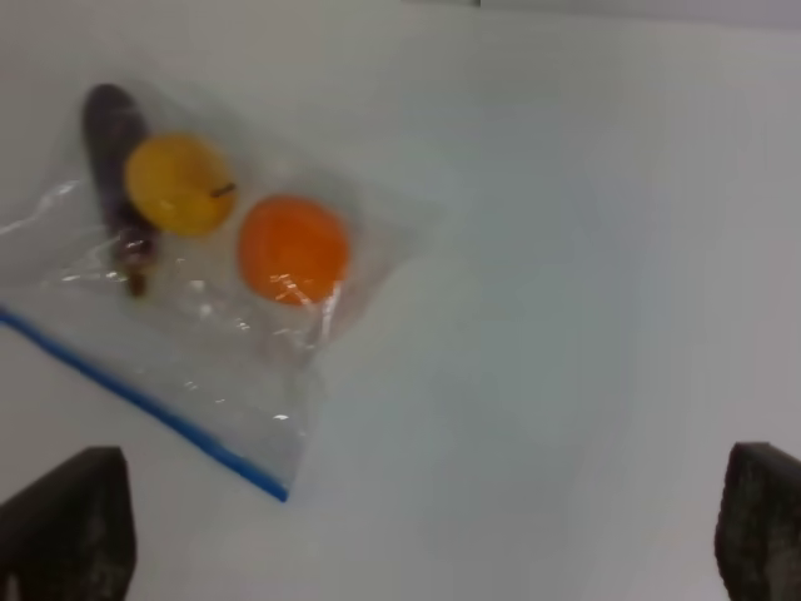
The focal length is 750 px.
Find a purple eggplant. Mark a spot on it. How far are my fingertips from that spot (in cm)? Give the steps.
Where the fingertips would meet: at (428, 497), depth ≈ 12.0 cm
Purple eggplant: at (115, 128), depth ≈ 58.7 cm
Forward = object depth - fingertip depth = 58.7 - 12.0 = 46.7 cm
Right of the fingertips ≈ -22.3 cm
Down from the fingertips ≈ -16.6 cm
Distance = √(forward² + right² + down²) = √(46.7² + (-22.3)² + (-16.6)²) = 54.3 cm
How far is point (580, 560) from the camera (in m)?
0.464
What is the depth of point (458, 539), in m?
0.476
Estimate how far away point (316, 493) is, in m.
0.500
